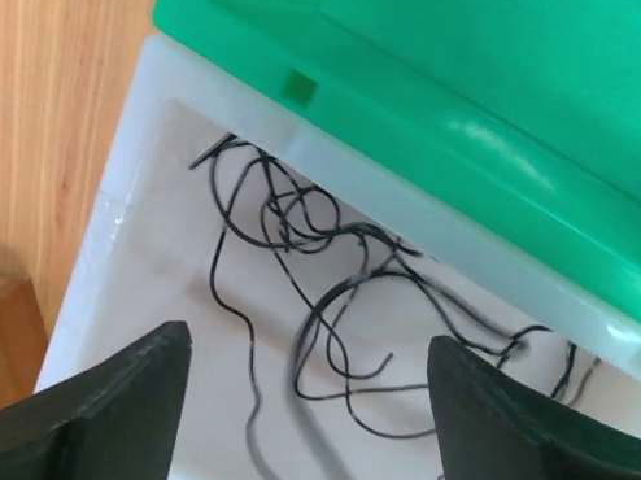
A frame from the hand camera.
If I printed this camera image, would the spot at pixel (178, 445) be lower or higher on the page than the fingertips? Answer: lower
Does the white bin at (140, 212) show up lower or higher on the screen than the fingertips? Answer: higher
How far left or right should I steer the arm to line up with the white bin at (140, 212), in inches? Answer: left 1.6 inches
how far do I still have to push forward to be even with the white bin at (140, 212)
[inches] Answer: 0.7 inches
